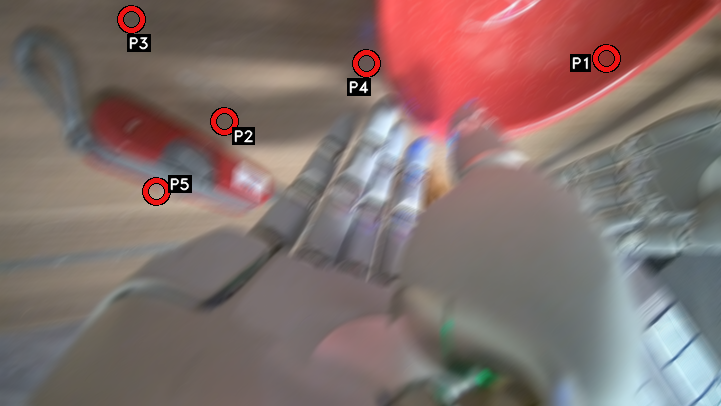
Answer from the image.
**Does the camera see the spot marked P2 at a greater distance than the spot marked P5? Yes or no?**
no

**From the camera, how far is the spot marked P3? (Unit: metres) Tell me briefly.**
0.115 meters, roughly.

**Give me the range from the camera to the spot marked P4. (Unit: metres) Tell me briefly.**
0.157 meters.

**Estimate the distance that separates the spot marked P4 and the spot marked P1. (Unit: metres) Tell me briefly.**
Roughly 0.132 meters in a straight line.

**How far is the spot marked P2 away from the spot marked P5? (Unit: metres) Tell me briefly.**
I get 0.100 meters.

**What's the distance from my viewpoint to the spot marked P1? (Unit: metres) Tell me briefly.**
Depth: 0.135 meters.

